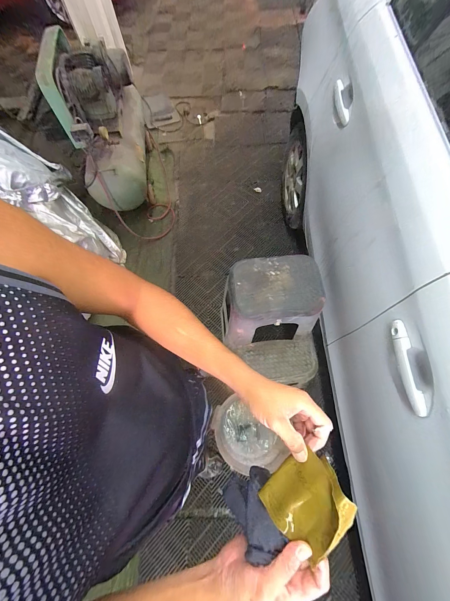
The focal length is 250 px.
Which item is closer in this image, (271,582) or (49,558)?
(49,558)

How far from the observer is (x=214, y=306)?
1497mm

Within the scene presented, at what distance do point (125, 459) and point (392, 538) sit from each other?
1.03 m

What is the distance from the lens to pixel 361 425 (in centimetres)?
100.1

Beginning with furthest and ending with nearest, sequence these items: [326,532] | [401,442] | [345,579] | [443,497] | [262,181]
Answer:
[262,181] → [345,579] → [401,442] → [443,497] → [326,532]

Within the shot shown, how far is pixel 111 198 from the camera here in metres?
1.44

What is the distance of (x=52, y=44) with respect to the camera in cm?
109.7

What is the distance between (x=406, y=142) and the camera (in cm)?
73.8

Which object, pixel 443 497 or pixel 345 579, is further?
pixel 345 579

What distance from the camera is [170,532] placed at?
3.509 ft

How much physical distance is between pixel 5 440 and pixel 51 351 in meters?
0.07

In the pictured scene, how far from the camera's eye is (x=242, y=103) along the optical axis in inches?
82.43

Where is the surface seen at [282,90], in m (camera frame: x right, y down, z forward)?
(0.503, -1.830, 2.159)

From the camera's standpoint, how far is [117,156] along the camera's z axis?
1307 millimetres

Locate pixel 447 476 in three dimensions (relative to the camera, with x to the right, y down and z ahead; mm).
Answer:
(672, 529, 744)

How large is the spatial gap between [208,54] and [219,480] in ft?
9.95

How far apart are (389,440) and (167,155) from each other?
2261mm

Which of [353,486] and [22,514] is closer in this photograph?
[22,514]

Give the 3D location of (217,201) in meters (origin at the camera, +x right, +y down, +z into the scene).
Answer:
(-0.052, -0.740, 1.842)

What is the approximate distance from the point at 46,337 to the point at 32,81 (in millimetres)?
2583

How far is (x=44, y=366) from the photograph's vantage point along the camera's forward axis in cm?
21.1

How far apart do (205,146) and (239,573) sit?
2.29 metres

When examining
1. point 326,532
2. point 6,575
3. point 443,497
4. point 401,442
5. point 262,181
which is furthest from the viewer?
point 262,181
